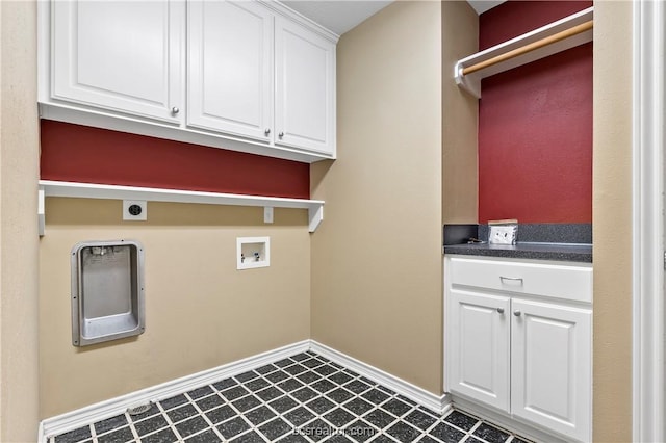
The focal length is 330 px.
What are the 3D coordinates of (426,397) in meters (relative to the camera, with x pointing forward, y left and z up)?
(1.83, -0.52, -0.98)

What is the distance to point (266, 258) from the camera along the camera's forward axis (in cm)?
238

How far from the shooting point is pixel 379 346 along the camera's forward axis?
2.11 m

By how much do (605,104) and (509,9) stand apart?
1.46 m

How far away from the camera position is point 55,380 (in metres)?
1.58

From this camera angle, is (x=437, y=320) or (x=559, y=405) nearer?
(x=559, y=405)

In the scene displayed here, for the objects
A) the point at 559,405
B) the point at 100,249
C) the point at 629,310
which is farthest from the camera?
the point at 100,249

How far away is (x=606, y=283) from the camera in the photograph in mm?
933

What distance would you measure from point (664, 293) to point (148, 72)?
2088 millimetres

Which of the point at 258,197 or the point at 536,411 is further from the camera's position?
the point at 258,197

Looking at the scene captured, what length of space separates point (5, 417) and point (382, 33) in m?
2.33

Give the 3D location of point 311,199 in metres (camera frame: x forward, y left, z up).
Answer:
(2.64, 0.17, 0.18)

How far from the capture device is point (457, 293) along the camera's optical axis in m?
1.76

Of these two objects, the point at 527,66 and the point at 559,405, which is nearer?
the point at 559,405

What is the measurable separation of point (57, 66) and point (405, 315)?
2.07 metres

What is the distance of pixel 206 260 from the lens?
207 centimetres

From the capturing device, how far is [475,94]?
2.06 metres

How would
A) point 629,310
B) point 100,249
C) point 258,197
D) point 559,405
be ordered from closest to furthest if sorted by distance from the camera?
point 629,310
point 559,405
point 100,249
point 258,197

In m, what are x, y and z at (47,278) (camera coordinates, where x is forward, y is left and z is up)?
(1.56, 1.36, -0.27)

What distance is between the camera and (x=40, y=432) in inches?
58.4

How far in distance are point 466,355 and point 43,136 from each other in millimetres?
2340

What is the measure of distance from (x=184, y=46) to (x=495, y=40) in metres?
1.84

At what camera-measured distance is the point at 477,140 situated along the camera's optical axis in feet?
6.96
